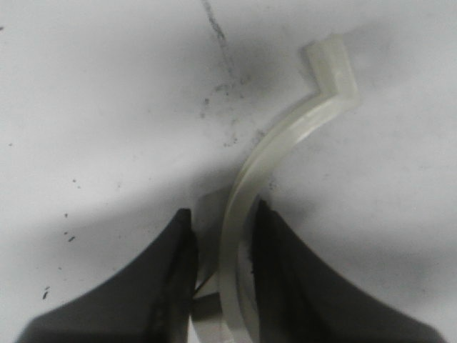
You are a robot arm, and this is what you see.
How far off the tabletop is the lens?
The camera is at 120 mm.

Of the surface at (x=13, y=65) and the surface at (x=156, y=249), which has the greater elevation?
The surface at (x=156, y=249) is higher.

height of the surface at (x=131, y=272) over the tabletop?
Its height is 45 mm.

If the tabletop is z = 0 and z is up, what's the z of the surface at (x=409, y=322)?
It's 61 mm up.

